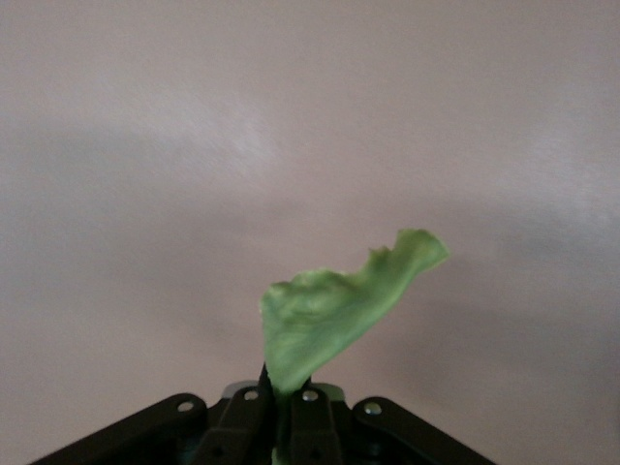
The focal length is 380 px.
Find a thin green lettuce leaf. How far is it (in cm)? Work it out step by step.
Position in the image: (315, 314)
Edge pixels: (264, 354), (411, 229)
Size in the image = √((411 - 264)² + (354 - 229)²) = 193 px
Real size ≈ 6.7 cm
Distance from the camera = focal length × real size / size in the image = 380 × 6.7 / 193 = 13.2 cm
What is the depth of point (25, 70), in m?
0.293
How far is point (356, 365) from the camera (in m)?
0.297
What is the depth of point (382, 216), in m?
0.276
